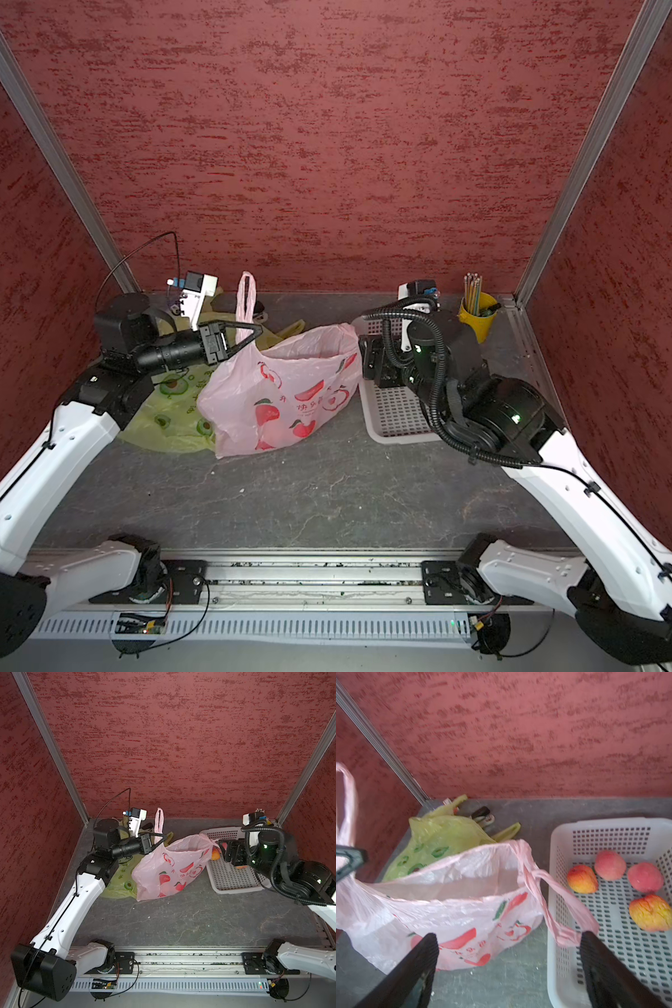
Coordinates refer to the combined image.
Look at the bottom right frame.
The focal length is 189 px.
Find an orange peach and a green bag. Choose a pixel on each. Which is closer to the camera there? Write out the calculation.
Orange peach: pixel (582, 879), depth ≈ 42.0 cm
Green bag: pixel (444, 834), depth ≈ 65.5 cm
Depths: 42.0 < 65.5
Closer: orange peach
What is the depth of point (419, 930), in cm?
24.6
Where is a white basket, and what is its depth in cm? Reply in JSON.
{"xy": [618, 823], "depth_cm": 43.1}
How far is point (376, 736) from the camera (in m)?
0.696
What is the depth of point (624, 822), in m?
0.426
